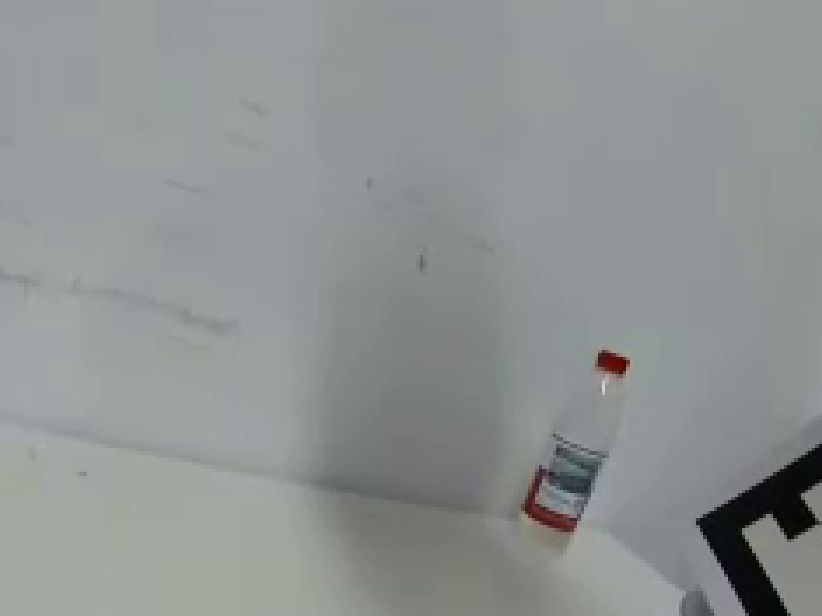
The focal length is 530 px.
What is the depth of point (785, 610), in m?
0.097
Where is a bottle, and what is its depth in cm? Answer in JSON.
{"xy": [564, 484], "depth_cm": 53.6}
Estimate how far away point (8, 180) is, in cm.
41.8
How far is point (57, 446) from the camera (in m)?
0.454
